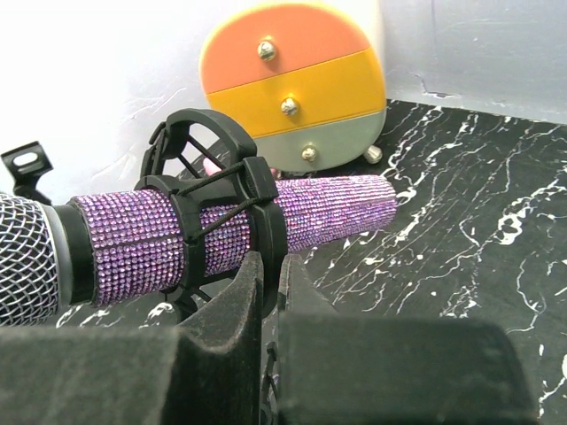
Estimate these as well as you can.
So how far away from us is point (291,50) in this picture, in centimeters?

43.4 cm

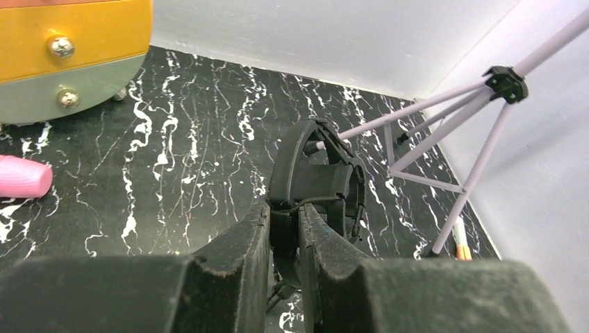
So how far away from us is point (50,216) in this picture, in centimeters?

34.1 cm

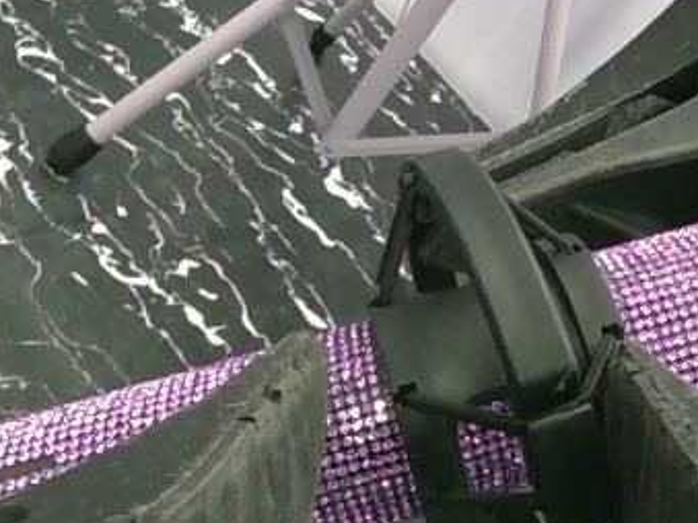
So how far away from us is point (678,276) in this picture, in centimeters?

16.6 cm

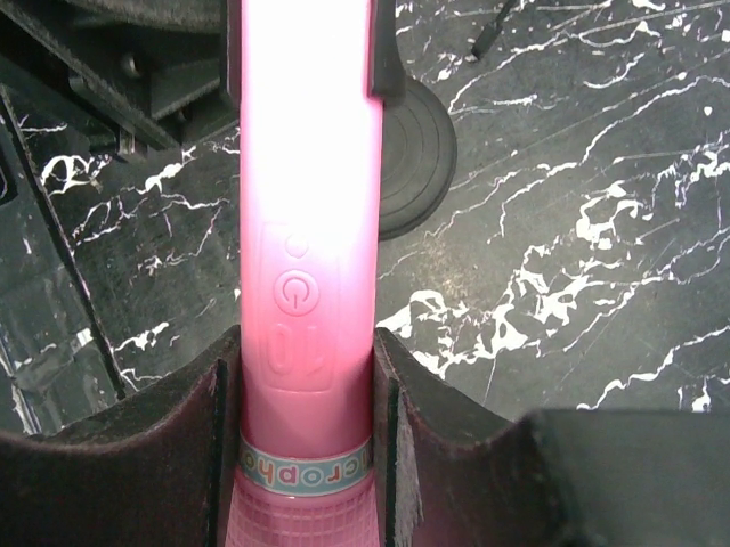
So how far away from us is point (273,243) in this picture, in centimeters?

10.7 cm

